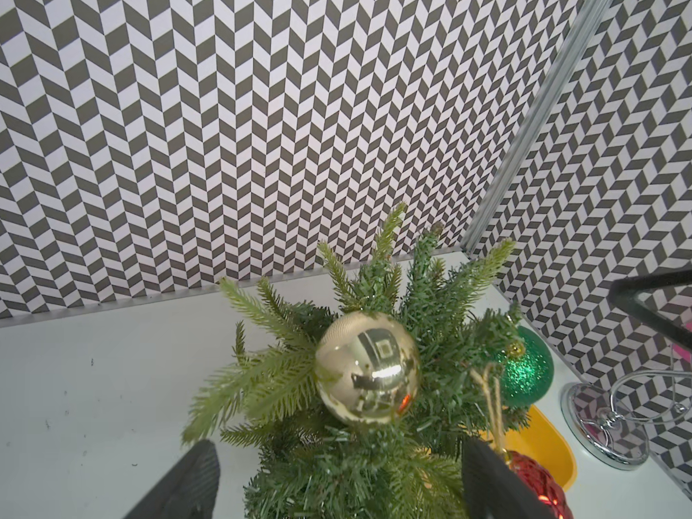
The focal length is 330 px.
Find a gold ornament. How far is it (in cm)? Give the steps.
Position in the image: (367, 352)
Opposite edges: (315, 367), (419, 367)
Apparent size = 419 - 315 = 104 px
True size ~ 5.4 cm
Depth = focal length * true size / apparent size = 330 * 5.4 / 104 = 17.1 cm
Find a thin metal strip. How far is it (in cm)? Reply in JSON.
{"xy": [554, 83], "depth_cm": 67.4}
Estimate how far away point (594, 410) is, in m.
0.607
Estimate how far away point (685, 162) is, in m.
0.542
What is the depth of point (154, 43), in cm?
41.3
